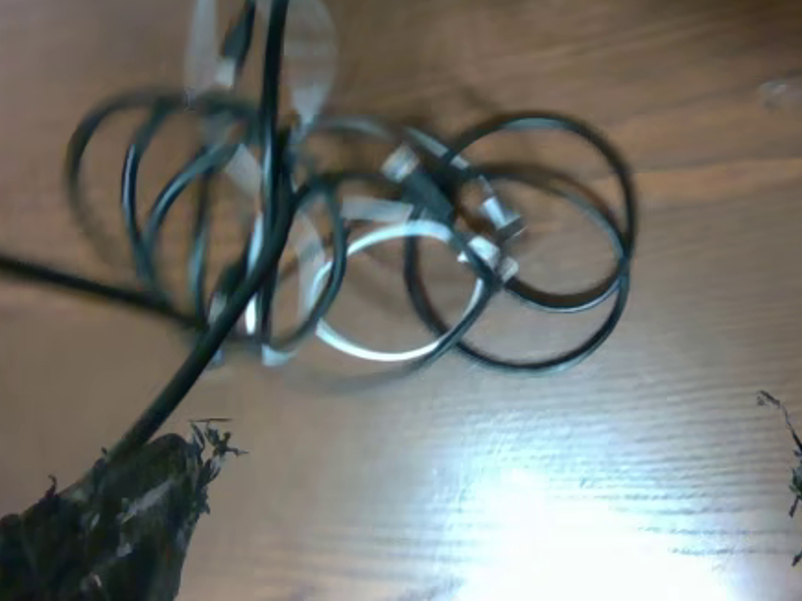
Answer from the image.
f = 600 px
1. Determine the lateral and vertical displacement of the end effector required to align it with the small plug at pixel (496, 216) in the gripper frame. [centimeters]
0.5 cm right; 3.3 cm down
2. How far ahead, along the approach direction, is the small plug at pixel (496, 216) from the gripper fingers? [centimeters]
21.7 cm
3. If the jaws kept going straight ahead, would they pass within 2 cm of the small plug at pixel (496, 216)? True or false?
False
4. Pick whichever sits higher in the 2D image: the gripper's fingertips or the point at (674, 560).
The gripper's fingertips
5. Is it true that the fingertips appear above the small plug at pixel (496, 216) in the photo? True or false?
False
